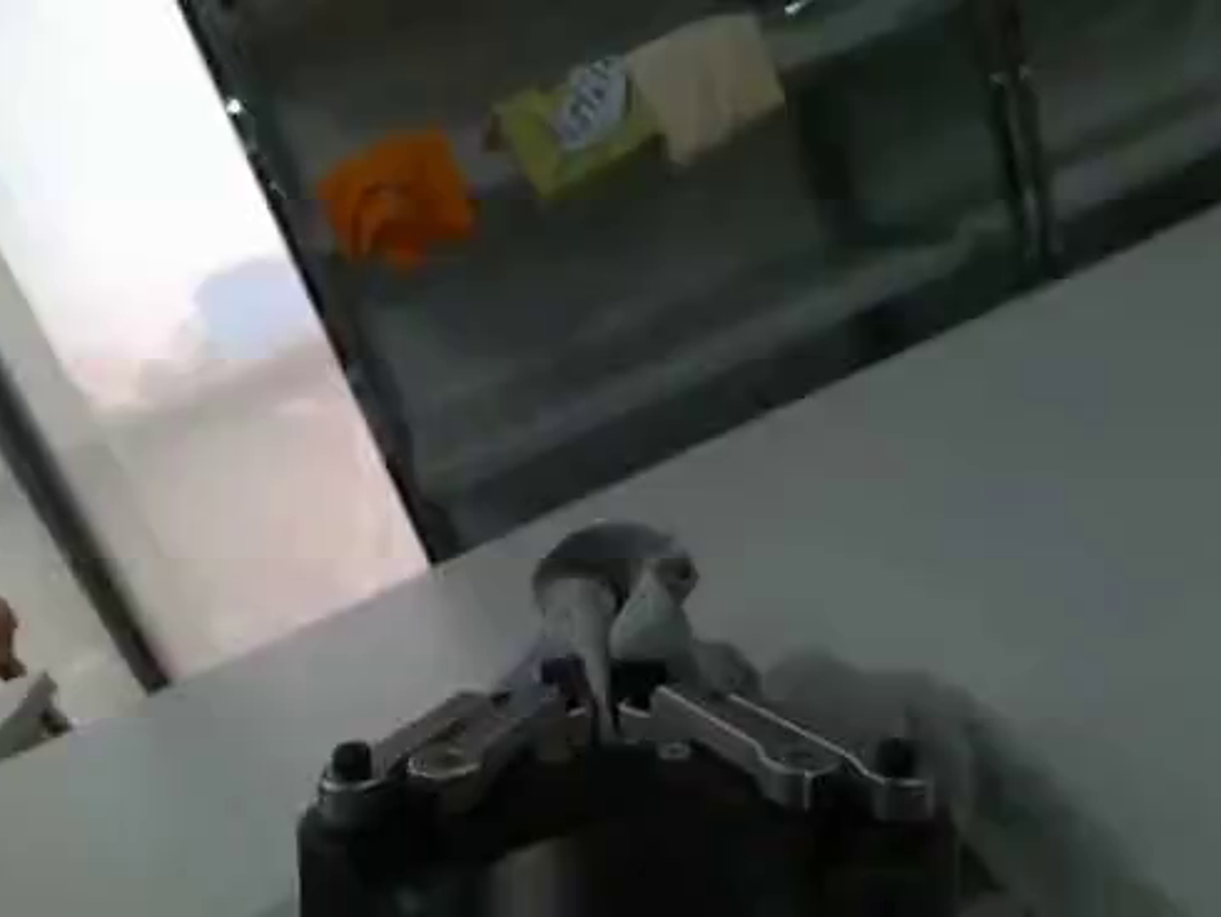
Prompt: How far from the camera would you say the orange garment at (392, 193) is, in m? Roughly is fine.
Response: About 1.04 m.

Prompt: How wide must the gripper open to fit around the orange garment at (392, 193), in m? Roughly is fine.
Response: Looks like 0.18 m.

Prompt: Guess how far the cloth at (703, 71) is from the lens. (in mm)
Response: Looks like 1101 mm.

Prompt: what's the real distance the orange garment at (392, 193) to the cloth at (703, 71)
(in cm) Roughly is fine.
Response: Estimated: 45 cm.

